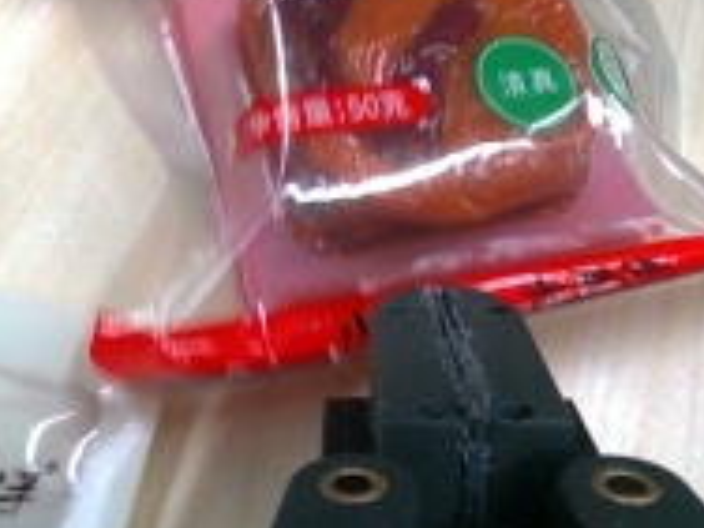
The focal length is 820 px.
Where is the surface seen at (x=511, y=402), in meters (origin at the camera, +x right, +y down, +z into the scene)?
(0.015, 0.013, 0.076)

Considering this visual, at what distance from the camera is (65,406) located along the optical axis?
108 millimetres

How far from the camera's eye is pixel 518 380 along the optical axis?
0.260ft

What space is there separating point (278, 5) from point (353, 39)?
13 millimetres

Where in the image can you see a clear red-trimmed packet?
[417, 80]

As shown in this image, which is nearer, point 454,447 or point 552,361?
point 454,447

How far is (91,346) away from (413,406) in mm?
56

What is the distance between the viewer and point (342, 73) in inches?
4.79

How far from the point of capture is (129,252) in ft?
0.423

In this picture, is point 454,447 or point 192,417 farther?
point 192,417

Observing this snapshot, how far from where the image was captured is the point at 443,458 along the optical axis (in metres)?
0.074

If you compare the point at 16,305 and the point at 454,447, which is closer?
the point at 454,447

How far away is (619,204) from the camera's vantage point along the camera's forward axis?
127 millimetres

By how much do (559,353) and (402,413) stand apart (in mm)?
65

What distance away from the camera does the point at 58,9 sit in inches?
5.84

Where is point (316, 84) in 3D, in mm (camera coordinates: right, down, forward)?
(-5, -26, 120)

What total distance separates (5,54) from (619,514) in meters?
0.126

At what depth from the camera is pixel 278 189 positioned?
0.115m
